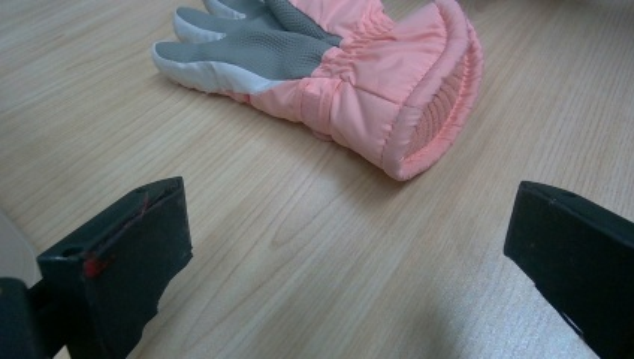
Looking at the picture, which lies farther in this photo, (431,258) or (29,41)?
(29,41)

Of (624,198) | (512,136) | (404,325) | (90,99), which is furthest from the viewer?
(90,99)

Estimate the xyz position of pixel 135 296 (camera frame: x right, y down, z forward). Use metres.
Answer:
(-0.038, 0.025, 0.068)

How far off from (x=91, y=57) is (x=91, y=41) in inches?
1.14

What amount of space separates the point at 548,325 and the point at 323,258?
0.083 m

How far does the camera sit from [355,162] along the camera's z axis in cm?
16.4

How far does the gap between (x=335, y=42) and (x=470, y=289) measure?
133 millimetres

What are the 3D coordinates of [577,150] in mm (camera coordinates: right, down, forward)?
(128, -15, 158)

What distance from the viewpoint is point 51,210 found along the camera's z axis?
16.1 cm

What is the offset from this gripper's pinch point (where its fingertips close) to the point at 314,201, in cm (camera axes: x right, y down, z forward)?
(-1.1, 0.2, 3.8)

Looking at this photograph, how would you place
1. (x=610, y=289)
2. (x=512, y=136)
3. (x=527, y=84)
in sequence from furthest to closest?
(x=527, y=84), (x=512, y=136), (x=610, y=289)

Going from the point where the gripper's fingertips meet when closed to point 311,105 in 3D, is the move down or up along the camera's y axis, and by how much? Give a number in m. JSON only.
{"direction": "up", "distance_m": 0.044}

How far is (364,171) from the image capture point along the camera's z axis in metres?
0.160

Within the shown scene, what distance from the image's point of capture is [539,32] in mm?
222

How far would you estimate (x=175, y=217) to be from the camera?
8.3 centimetres

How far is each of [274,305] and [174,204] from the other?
0.063 m

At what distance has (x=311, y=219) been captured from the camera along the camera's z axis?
146 millimetres

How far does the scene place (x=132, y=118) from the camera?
20.0cm

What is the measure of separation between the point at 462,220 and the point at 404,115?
0.172 feet

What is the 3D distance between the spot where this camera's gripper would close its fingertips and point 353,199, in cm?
3.8

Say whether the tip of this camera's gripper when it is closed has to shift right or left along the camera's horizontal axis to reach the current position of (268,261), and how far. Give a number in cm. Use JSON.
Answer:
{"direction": "left", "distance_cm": 3.0}

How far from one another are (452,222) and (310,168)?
71mm

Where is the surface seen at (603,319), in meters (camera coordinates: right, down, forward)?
(0.056, 0.027, 0.064)

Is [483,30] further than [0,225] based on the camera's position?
Yes

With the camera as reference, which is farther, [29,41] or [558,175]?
[29,41]

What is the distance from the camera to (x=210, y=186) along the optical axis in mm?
162

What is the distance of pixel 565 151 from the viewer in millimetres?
158
